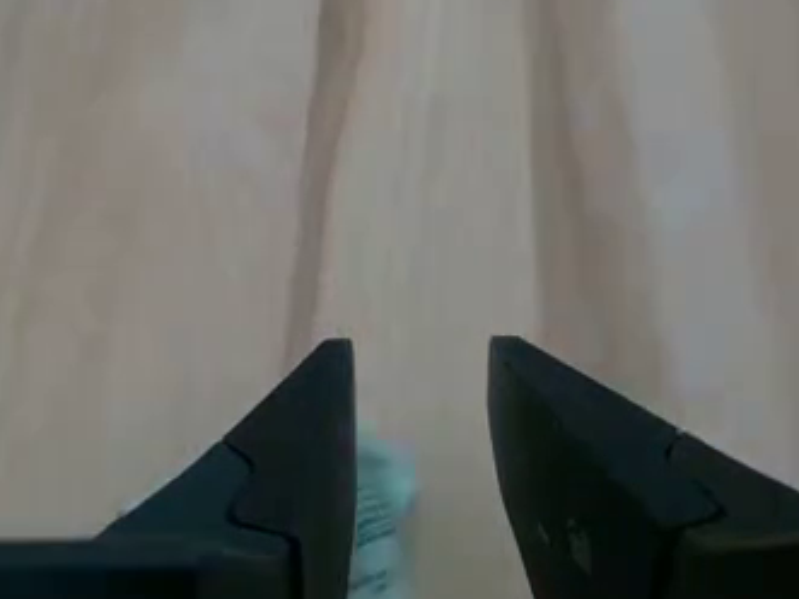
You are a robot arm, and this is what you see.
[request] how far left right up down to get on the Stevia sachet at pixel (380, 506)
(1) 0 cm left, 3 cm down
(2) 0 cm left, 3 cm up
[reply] (1)
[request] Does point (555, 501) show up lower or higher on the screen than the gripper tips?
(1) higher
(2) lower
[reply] (2)
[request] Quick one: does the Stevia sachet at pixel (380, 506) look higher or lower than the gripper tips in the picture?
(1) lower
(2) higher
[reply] (1)
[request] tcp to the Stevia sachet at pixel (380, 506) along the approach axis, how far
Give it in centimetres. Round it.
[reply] 1 cm
